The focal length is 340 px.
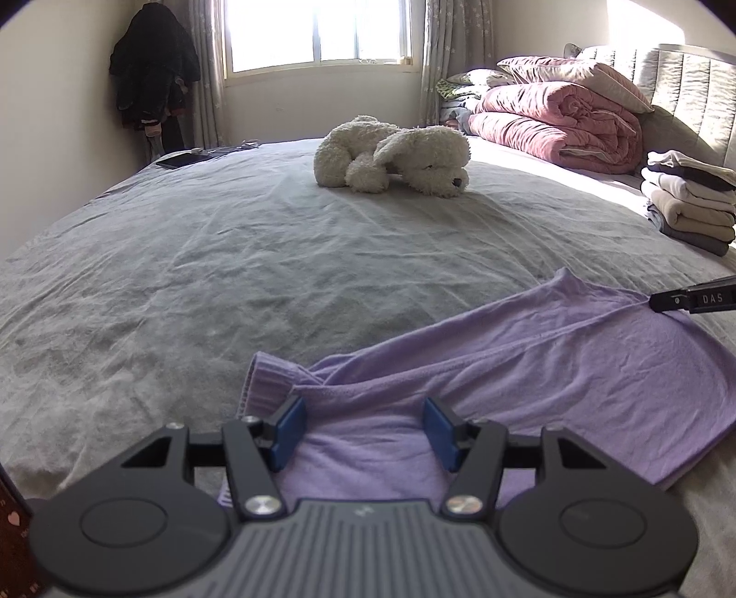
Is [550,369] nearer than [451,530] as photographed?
No

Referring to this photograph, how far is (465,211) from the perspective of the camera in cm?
42.7

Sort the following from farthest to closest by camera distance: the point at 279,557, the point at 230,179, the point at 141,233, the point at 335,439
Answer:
1. the point at 230,179
2. the point at 141,233
3. the point at 335,439
4. the point at 279,557

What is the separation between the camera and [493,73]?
58.95 inches

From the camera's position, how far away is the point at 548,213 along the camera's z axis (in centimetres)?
44.6

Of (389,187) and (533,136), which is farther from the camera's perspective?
(533,136)

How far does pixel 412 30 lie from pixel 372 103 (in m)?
0.704

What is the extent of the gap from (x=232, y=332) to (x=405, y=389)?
125 millimetres

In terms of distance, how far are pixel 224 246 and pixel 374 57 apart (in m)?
2.597

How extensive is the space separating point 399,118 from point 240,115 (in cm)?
115.5

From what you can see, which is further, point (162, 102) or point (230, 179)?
point (162, 102)

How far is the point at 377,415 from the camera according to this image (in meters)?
0.159

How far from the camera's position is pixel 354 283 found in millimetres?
266

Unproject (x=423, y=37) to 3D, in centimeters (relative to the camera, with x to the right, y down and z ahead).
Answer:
(43.9, -209.0, 183.2)

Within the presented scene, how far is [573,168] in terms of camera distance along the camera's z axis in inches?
35.28

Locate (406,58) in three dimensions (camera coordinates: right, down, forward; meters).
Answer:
(0.318, -1.953, 1.970)

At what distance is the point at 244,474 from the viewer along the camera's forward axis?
0.223ft

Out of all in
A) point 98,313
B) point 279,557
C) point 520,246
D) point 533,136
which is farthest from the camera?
point 533,136

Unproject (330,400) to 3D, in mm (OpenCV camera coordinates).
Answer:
(-15, 36, 157)

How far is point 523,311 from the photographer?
22.6cm

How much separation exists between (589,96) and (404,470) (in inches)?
52.16

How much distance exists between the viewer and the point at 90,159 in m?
1.322

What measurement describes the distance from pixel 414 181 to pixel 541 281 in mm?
292
